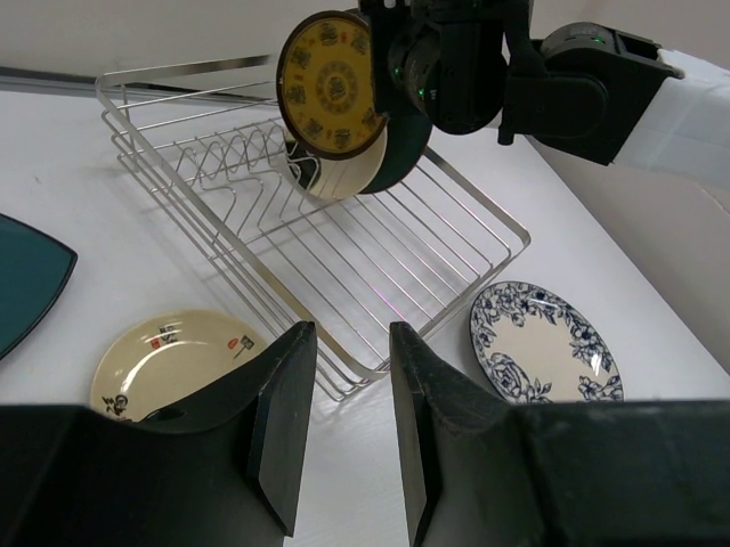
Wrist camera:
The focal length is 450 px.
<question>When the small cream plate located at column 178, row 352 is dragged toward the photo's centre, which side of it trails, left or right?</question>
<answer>left</answer>
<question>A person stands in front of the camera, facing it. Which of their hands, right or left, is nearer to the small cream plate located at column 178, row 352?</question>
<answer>right</answer>
